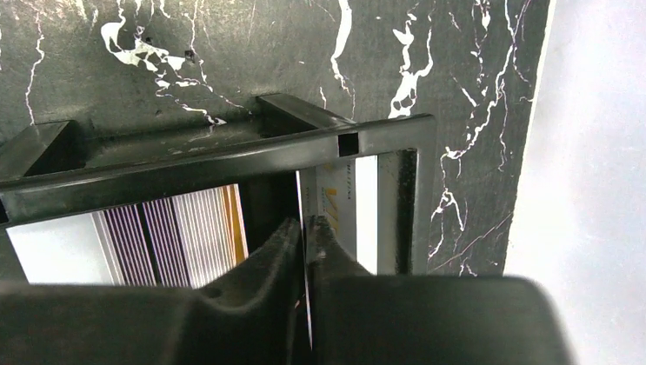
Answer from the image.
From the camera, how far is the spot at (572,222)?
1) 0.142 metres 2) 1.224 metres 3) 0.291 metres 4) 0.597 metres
3
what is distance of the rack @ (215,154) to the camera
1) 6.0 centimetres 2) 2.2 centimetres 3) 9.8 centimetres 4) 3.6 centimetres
3
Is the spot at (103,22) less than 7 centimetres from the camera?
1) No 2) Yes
1
